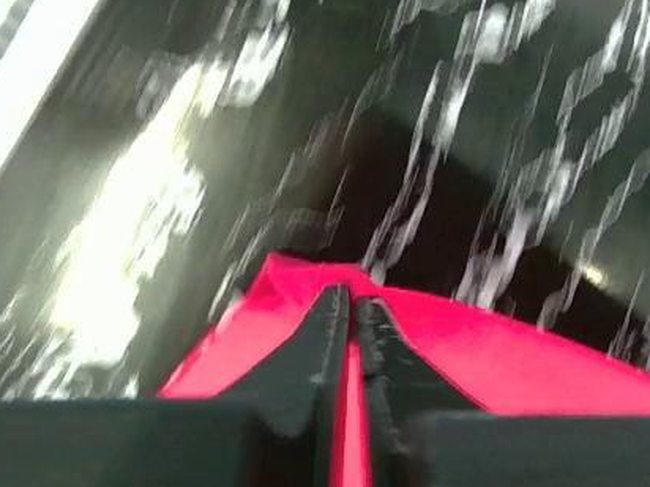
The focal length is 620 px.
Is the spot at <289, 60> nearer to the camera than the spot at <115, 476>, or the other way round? spot at <115, 476>
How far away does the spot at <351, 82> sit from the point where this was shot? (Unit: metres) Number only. 0.279
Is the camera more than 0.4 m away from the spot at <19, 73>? No
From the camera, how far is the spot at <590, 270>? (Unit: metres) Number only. 0.307
